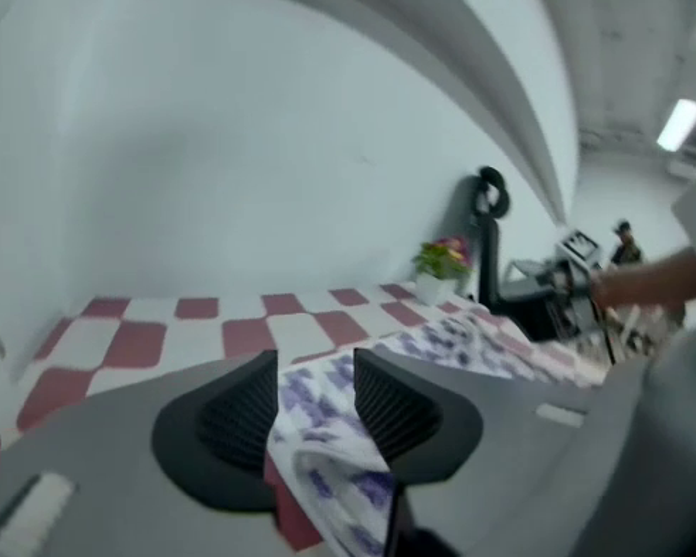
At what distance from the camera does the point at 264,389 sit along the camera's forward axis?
8.6 centimetres

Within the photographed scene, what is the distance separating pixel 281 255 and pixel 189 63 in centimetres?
38.5

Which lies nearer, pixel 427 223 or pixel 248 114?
pixel 248 114

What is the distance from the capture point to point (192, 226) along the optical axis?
0.952 ft

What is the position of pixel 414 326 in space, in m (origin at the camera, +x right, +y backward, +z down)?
(0.118, -0.378, 0.086)

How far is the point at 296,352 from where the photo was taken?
0.847 feet

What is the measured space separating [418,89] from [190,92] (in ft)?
1.730

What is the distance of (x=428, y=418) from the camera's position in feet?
0.205

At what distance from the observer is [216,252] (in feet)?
1.088

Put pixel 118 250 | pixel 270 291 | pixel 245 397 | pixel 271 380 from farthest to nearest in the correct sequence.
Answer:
1. pixel 270 291
2. pixel 118 250
3. pixel 271 380
4. pixel 245 397

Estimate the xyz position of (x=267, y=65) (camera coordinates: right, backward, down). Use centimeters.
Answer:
(-12.7, -23.8, -35.8)

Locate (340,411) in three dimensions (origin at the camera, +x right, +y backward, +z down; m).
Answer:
(-0.004, -0.196, 0.130)

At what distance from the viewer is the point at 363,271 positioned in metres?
0.554

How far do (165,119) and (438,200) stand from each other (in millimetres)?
708

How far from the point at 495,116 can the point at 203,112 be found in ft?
3.426

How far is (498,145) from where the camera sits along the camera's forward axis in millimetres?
745

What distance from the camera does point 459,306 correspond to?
497 millimetres

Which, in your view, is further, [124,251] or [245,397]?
[124,251]

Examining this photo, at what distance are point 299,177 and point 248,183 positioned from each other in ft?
0.318

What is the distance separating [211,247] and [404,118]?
0.524m

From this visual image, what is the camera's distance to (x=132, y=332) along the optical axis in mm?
185

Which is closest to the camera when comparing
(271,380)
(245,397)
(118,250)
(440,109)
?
(245,397)

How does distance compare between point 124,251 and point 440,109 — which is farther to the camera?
point 440,109
